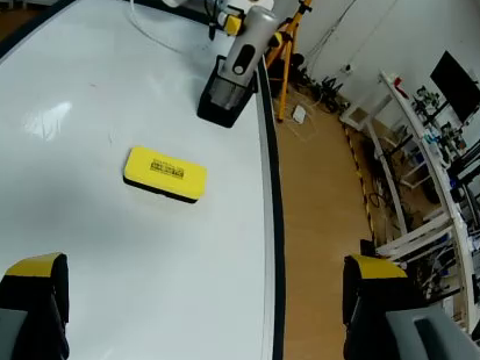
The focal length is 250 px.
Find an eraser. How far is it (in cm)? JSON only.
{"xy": [165, 174], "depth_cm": 33.0}
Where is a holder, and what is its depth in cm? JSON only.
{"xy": [223, 95], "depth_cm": 40.2}
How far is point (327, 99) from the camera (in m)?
2.480
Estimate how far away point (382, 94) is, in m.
2.565
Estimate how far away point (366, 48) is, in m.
2.194
